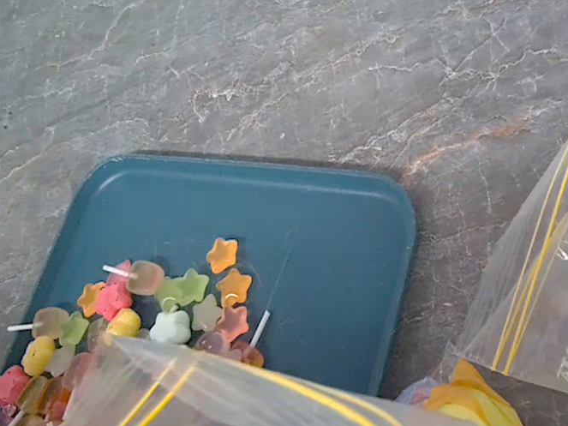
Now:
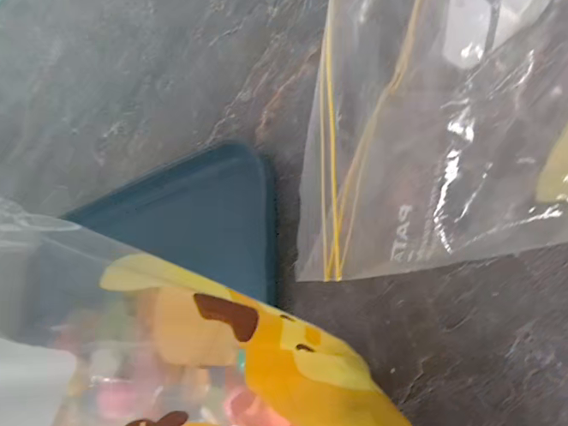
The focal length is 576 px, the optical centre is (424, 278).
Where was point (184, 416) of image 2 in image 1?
moved
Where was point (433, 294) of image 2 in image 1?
[564, 409]
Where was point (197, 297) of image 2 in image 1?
moved
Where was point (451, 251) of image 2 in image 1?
out of view
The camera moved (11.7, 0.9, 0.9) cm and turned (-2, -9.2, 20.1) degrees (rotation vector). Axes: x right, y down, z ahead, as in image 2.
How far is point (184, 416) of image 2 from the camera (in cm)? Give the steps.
In image 1: it moved, so can't triangulate
Estimated depth: about 15.3 cm
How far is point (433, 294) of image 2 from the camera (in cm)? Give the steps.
In image 1: (564, 409)
Lens distortion: small, but non-square pixels can throw off triangulation
Estimated depth: about 24.7 cm
